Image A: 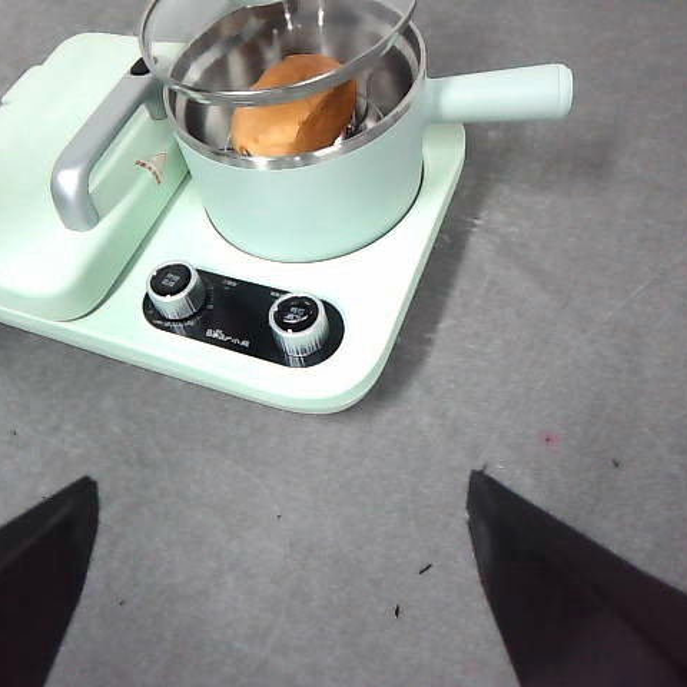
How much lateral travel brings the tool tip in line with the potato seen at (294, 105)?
0.7 cm to the right
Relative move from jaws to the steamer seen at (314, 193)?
1.8 cm to the right; 1.9 cm up; 26.3 cm forward
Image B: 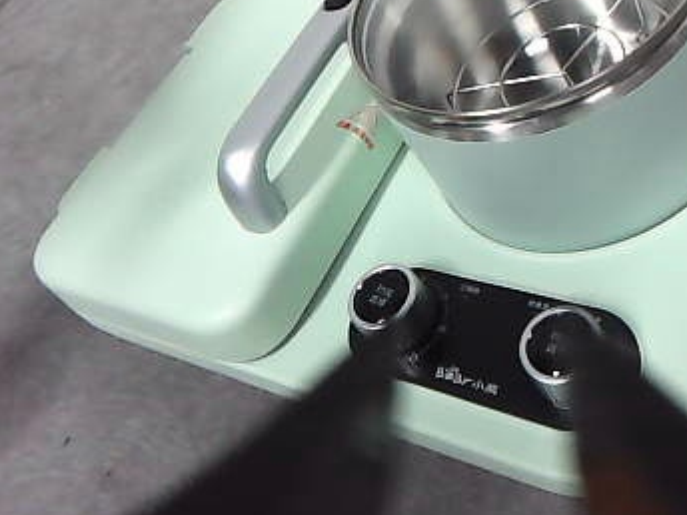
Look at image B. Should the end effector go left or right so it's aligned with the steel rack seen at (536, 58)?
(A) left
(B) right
(B) right
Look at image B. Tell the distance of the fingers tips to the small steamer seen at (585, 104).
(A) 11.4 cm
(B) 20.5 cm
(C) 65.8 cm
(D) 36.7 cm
(B) 20.5 cm
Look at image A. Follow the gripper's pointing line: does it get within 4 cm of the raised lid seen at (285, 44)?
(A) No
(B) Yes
(A) No
